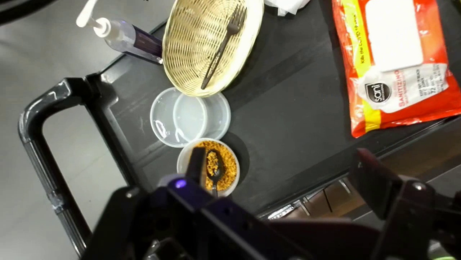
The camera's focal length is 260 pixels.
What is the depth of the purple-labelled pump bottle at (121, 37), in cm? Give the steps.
Physical size ≈ 4.7 cm
Opposite edges: (114, 49), (130, 23)
Size in the image = √((130 - 114)² + (49 - 23)²) = 31 px
Depth = focal length × physical size / size in the image = 260 × 4.7 / 31 = 39.4 cm
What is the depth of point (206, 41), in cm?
51.3
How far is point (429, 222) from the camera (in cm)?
8.6
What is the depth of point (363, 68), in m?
0.412
